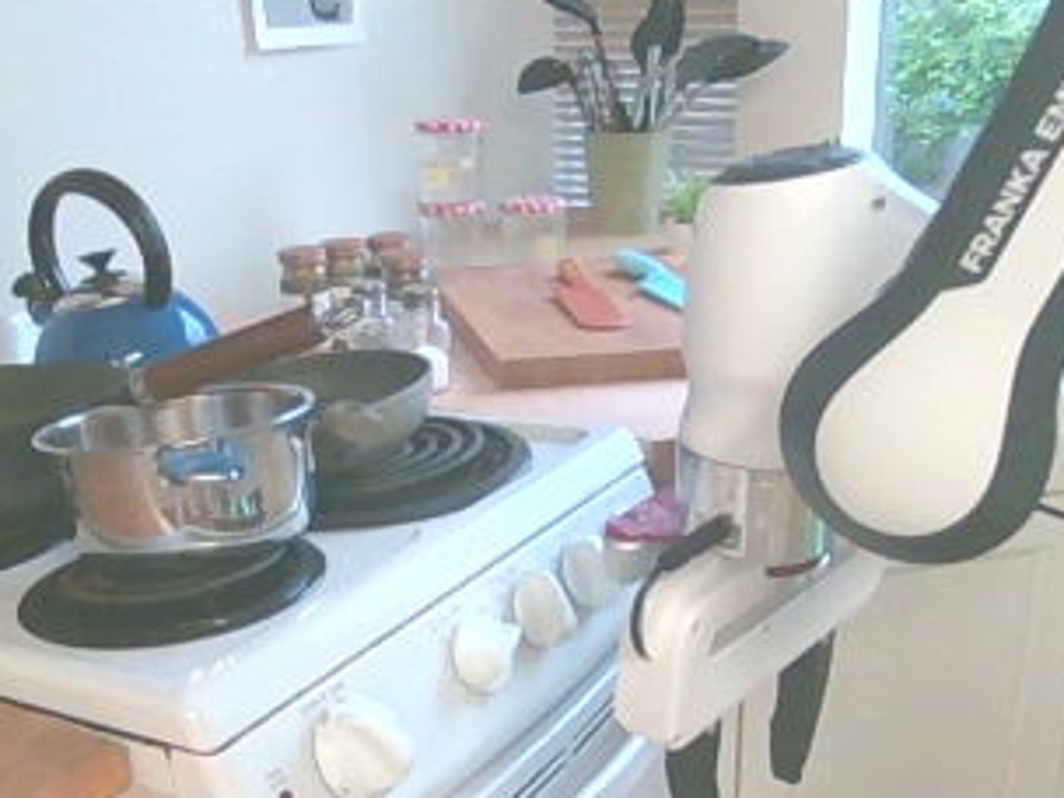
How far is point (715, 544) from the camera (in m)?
0.640
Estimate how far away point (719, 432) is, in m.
0.627
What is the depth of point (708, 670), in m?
0.644
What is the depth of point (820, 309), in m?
0.586
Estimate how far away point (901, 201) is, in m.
0.574
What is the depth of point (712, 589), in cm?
62.7
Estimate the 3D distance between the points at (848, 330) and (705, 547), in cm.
15.5
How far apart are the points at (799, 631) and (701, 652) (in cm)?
9.4
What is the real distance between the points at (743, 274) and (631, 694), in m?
0.197
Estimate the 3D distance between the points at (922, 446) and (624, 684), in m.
0.205
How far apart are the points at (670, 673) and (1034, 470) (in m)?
0.193
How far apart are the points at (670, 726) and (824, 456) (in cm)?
17.3
